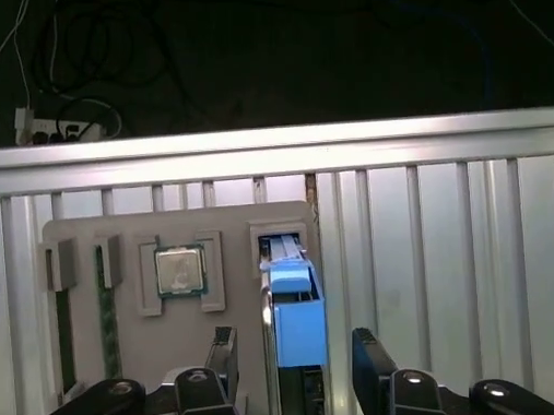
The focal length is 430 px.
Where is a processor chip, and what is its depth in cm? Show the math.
Location: (178, 264)
Opposite edges: (178, 247), (182, 295)
Apparent span = sqrt((182 - 178)**2 + (295 - 247)**2) = 48 px
Actual span ~ 3.6 cm
Depth = focal length * actual span / apparent span = 430 * 3.6 / 48 = 32.2 cm
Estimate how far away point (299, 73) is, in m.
1.17
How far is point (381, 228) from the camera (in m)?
0.34
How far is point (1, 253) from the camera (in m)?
0.34
